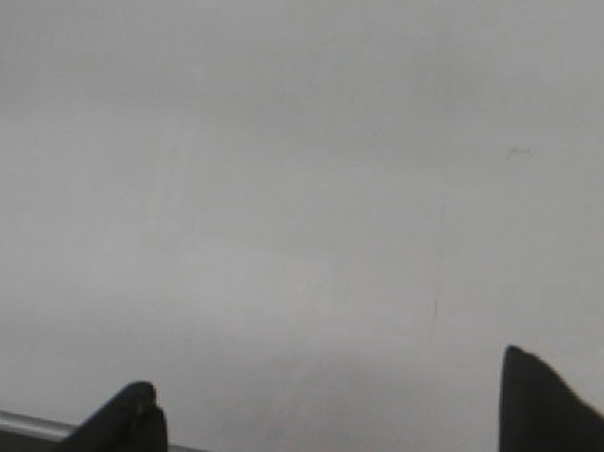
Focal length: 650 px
camera-nearest of the spot at (x=180, y=216) and the spot at (x=220, y=402)	the spot at (x=180, y=216)
the spot at (x=385, y=316) z distance from camera	35.5 cm
sensor-to-spot at (x=57, y=370) distance	41.9 cm
greater camera distance (the spot at (x=206, y=428), the spot at (x=409, y=226))	the spot at (x=206, y=428)
the spot at (x=495, y=370) camera range	35.8 cm
